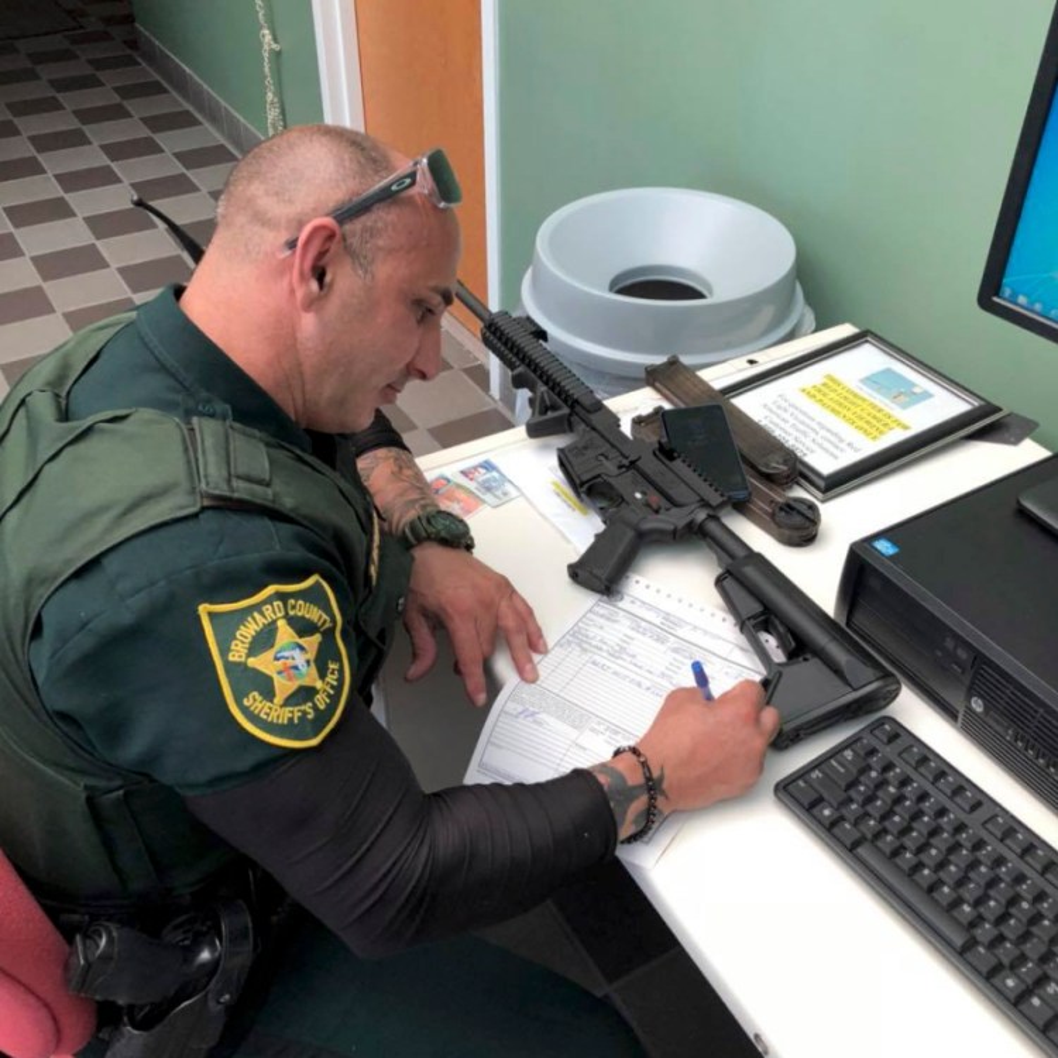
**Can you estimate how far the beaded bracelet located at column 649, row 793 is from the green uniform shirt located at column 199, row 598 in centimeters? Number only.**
35.5

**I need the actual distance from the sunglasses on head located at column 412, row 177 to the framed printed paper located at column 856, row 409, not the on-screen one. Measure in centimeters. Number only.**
56.5

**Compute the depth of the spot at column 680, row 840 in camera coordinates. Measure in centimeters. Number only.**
115.8

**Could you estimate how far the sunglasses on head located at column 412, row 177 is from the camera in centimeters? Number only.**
114.0

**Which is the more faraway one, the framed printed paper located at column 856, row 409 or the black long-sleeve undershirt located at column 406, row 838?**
framed printed paper

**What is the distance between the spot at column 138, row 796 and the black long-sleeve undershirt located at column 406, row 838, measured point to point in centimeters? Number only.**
19.3

